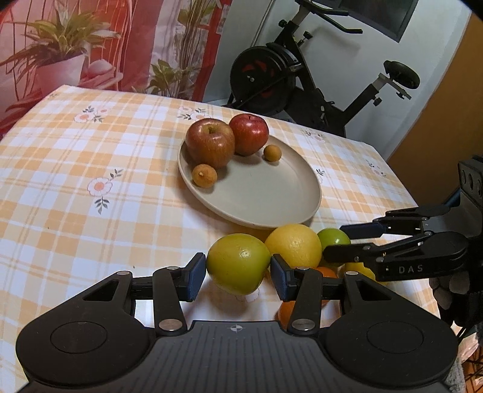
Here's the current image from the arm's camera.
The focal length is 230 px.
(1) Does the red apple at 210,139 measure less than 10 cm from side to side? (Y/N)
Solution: Y
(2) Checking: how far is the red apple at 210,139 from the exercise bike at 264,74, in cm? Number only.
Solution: 121.1
